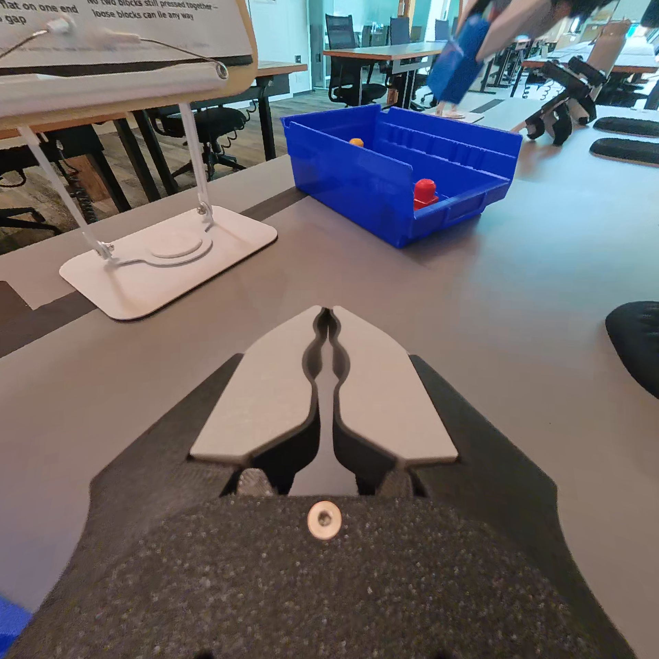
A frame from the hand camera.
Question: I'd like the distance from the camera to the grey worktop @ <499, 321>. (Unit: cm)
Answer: approximately 27.7 cm

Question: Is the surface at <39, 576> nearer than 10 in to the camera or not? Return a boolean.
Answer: true

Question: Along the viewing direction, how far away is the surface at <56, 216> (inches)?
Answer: approximately 75.7 in

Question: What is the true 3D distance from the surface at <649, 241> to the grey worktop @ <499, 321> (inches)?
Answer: approximately 12.4 in

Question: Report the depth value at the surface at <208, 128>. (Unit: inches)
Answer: approximately 77.4 in

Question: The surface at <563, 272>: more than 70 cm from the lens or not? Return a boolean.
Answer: false

